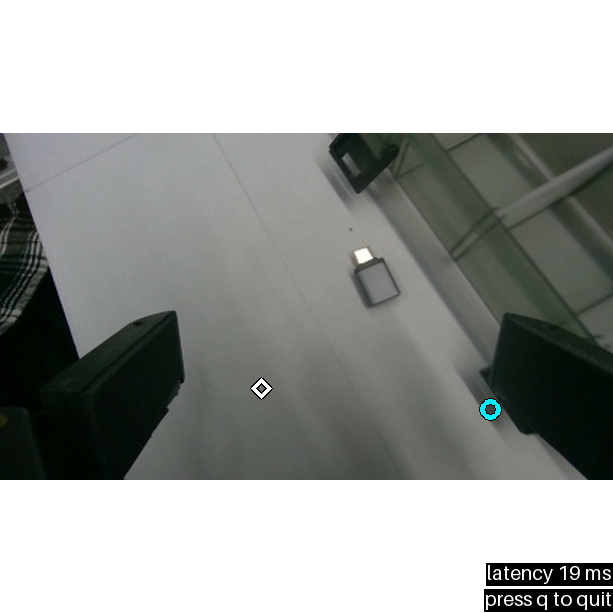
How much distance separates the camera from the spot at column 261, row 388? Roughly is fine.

140 mm

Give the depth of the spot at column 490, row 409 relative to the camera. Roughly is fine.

129 mm

